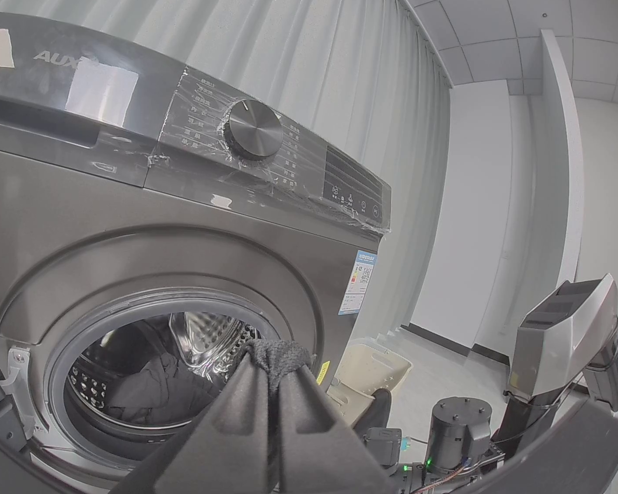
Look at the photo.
the spot at pixel (x=155, y=193) depth (cm) = 15.9
less depth (the spot at pixel (x=217, y=258) vs the spot at pixel (x=381, y=136)) = spot at pixel (x=217, y=258)
dist the spot at pixel (x=193, y=261) to the spot at pixel (x=342, y=66) (cm) = 126.4
closest between the spot at pixel (x=336, y=321) and the spot at pixel (x=375, y=408) = spot at pixel (x=336, y=321)
camera distance difference the spot at pixel (x=342, y=66) vs the spot at pixel (x=193, y=261) (cm) = 77.4
the spot at pixel (x=336, y=321) to the spot at pixel (x=217, y=258) dist (cm) = 24.0
